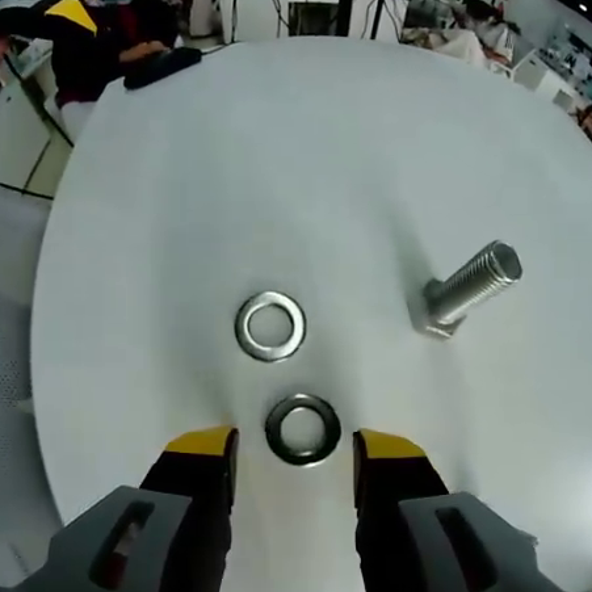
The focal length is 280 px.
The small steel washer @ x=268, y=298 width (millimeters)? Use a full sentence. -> The small steel washer @ x=268, y=298 is approximately 35 millimeters in width.
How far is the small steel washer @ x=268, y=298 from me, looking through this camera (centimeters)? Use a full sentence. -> The depth of the small steel washer @ x=268, y=298 is 14 centimeters.
